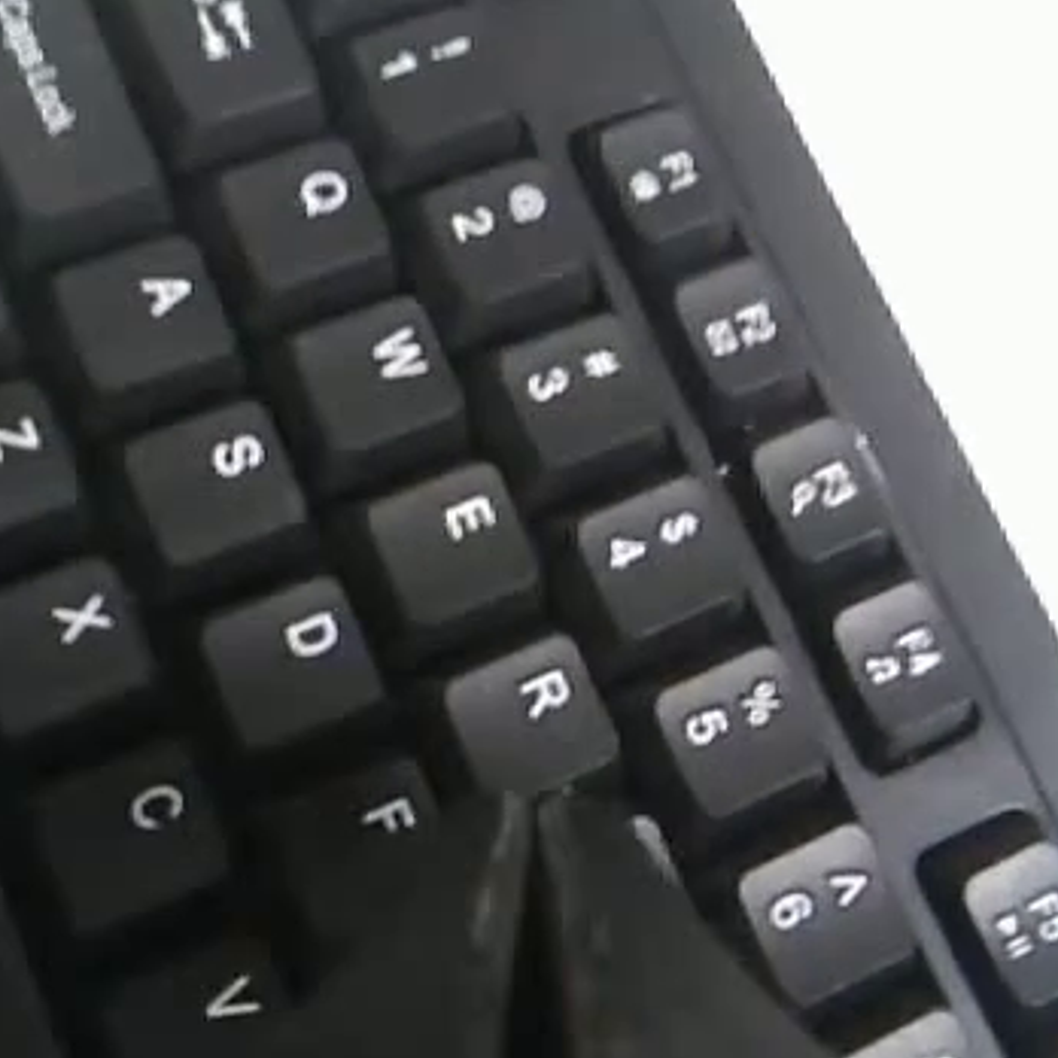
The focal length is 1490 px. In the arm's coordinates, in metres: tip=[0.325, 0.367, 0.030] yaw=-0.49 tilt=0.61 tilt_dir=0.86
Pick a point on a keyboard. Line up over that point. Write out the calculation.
Keyboard: at (199, 390)
Where the gripper would land: (490, 971)
Gap right in the picture: about -0.030 m
Gap up in the picture: about 0.056 m
Picture right, in the arm's axes = (cos(yaw), sin(yaw)) = (cos(-0.49), sin(-0.49)) = (0.882, -0.471)
Picture up, in the arm's axes = (-sin(yaw), cos(yaw)) = (0.471, 0.882)
Move = gap right * picture right + gap up * picture up = -0.030 * (0.882, -0.471) + 0.056 * (0.471, 0.882) = (0.000, 0.064) m
New position = tip + move = (0.325, 0.367) + (0.000, 0.064) = (0.325, 0.431) m
Length of the move = sqrt(0.000^2 + 0.064^2) = 0.064 m
Already lined up (within 0.02 m)? 0.064 >= 0.02, so no
